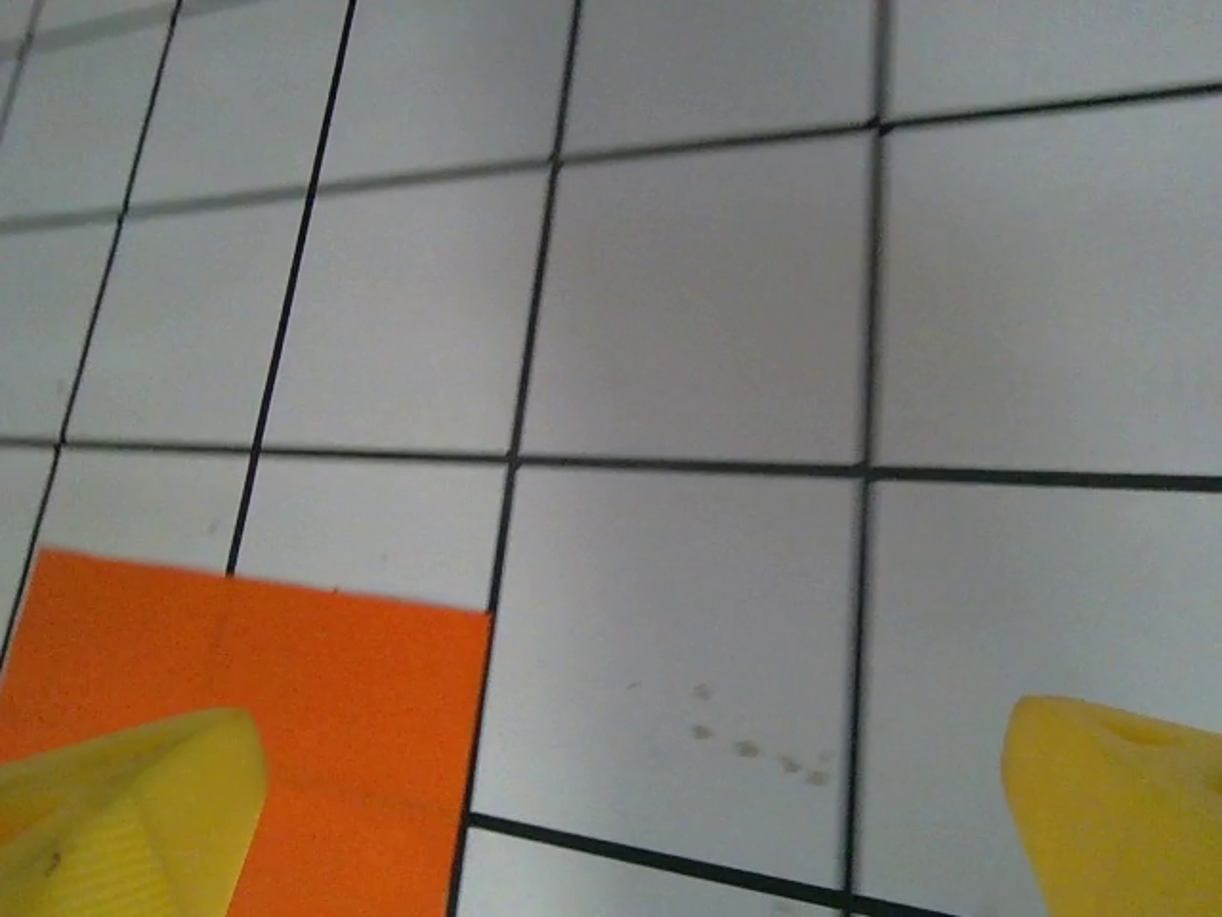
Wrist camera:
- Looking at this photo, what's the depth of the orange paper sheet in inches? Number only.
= 8.7
